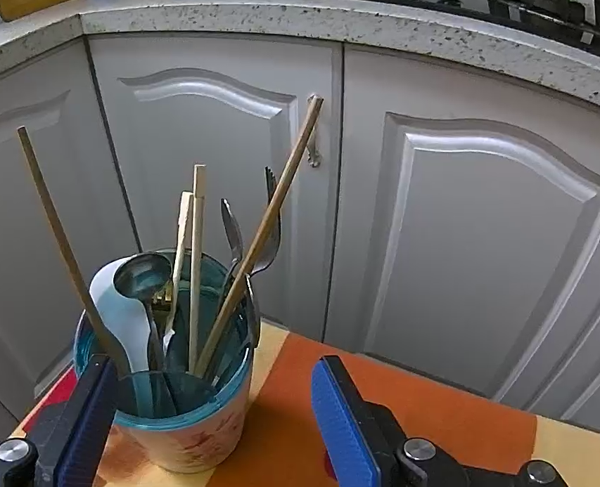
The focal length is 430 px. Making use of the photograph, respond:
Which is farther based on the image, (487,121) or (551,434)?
(487,121)

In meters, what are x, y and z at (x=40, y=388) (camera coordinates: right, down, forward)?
(-0.531, 0.308, 0.752)

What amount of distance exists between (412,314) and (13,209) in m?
0.690

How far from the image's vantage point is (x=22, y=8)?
69.5 centimetres

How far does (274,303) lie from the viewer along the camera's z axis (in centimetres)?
85.9

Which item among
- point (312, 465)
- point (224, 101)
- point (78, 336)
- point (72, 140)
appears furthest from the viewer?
point (72, 140)

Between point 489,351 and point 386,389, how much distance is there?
40.4 centimetres

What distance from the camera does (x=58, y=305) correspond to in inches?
29.65

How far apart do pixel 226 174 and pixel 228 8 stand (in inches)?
11.12

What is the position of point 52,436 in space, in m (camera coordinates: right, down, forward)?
(-0.049, 0.040, 0.072)

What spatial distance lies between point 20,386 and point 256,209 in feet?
1.907

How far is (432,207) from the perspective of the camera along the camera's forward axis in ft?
1.900

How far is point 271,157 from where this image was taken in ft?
2.101

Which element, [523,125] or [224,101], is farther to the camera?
[224,101]

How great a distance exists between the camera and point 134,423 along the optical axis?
0.224 metres

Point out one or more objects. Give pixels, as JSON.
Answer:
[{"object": "cup", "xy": [183, 410]}]

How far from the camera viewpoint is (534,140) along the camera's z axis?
461 millimetres

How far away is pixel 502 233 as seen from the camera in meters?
0.552
